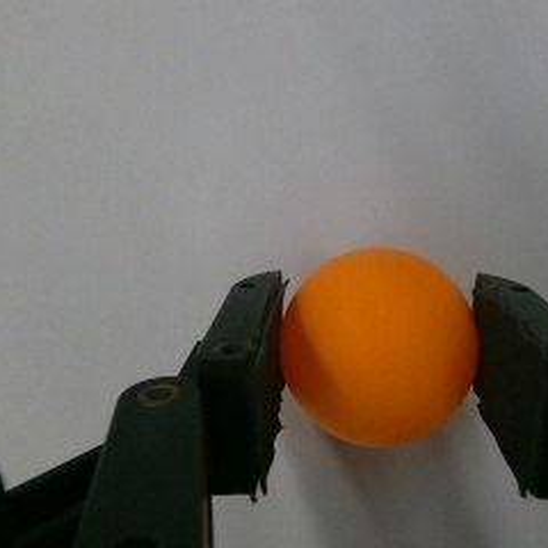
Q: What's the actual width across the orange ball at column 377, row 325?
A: Approximately 34 millimetres.
